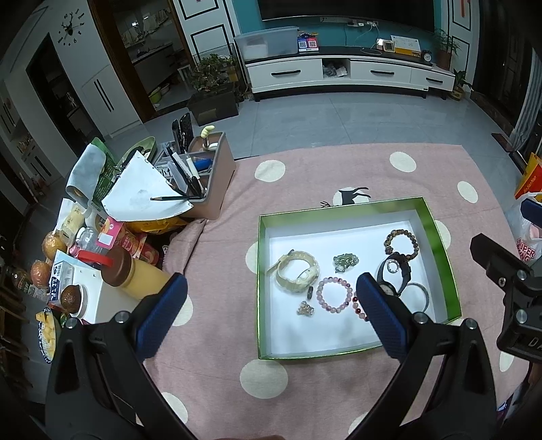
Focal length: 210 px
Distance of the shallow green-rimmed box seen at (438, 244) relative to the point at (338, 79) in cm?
168.0 cm
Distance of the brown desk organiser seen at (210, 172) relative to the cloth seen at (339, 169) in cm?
27.2 cm
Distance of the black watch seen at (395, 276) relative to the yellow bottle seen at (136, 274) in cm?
40.5 cm
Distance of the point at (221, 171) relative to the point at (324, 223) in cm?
23.8 cm
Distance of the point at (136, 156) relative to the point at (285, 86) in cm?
150.4 cm
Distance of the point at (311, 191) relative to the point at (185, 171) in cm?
25.2 cm
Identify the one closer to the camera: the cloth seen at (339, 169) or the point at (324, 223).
the point at (324, 223)
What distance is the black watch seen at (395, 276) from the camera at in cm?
28.6 cm
